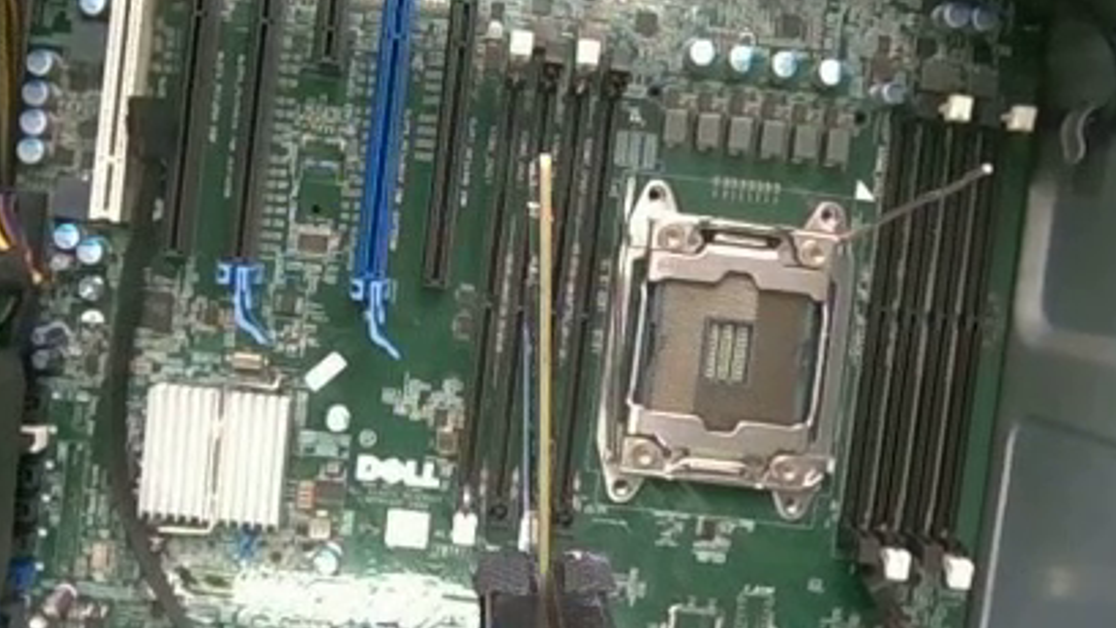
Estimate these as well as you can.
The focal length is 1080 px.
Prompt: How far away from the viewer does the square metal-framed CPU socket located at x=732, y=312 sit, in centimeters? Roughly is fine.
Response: 34 cm

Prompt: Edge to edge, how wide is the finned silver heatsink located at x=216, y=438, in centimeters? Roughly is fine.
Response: 4 cm

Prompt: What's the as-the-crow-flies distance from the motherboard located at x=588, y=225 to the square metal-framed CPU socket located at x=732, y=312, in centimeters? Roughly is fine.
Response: 5 cm

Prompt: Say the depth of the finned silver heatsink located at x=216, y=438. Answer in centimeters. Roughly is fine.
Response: 34 cm

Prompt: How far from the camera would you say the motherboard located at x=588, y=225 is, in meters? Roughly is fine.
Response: 0.34 m

